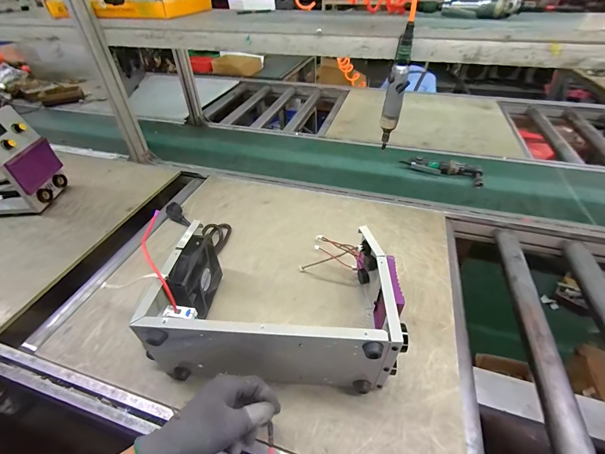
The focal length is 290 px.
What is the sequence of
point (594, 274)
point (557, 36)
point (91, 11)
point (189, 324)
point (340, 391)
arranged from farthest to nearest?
point (91, 11) > point (594, 274) > point (557, 36) > point (340, 391) > point (189, 324)

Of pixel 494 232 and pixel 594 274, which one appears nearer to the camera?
pixel 594 274

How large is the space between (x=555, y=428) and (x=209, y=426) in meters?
0.499

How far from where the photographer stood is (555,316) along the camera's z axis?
4.748 feet

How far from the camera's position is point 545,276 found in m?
1.523

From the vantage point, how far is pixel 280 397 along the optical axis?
445 mm

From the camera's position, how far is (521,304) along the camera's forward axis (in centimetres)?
58.8

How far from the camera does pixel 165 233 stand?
2.452 feet

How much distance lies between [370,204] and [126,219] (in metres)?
0.658

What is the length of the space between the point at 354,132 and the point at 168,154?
0.721 meters

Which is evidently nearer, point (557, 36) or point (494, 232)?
point (557, 36)

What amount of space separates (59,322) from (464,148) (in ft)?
4.118

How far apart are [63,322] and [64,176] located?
491mm

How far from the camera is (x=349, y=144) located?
1.013 m

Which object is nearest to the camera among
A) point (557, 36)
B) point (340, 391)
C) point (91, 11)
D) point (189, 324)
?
point (189, 324)

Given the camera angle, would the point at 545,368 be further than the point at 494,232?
No

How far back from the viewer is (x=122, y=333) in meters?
0.532

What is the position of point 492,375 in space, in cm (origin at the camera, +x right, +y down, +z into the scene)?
(48.7, 37.9, 74.8)

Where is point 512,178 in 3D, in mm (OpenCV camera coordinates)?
(632, -146, 882)

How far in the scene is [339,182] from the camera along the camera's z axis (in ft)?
2.981

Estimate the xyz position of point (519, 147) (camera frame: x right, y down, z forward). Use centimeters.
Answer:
(81.4, -29.7, 109.5)

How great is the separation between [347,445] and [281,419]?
9.7cm

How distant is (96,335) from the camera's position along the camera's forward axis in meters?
0.531
